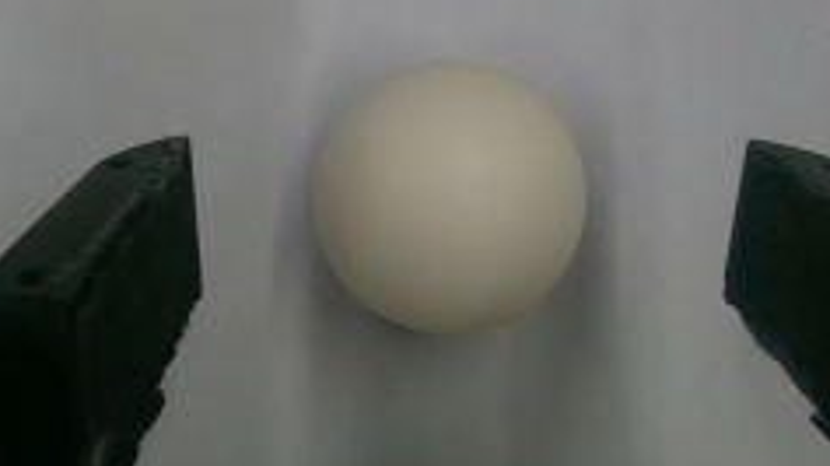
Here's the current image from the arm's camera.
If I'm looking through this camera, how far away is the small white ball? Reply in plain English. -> The depth is 4.0 in.
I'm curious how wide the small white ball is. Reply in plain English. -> Approximately 1.6 in.
